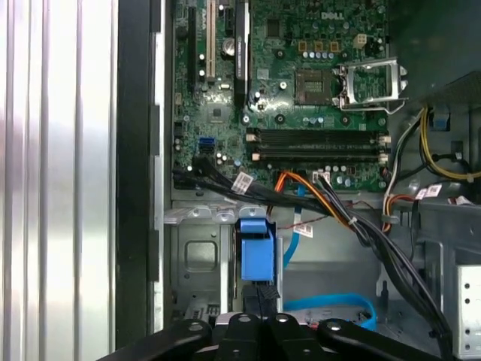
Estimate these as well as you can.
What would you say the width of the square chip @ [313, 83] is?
Roughly 3.9 cm
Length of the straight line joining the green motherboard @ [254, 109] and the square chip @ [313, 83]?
Roughly 7.4 cm
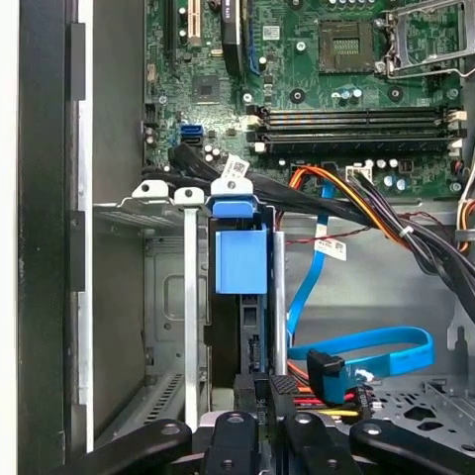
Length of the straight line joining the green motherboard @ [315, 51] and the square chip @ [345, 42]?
Roughly 2.5 cm
